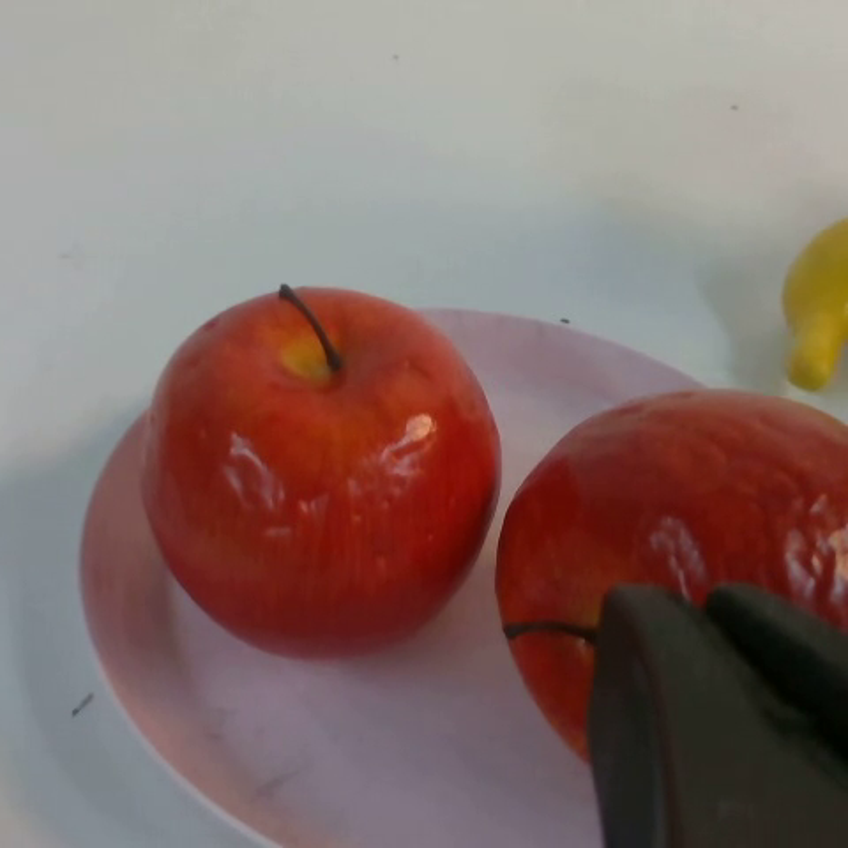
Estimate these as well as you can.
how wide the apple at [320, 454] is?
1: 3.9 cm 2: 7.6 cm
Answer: 2
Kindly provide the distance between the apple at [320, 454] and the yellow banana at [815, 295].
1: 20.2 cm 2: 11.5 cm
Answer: 1
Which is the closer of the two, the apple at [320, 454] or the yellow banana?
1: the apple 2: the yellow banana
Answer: 1
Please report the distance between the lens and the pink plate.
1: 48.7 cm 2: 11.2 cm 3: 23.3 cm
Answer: 3
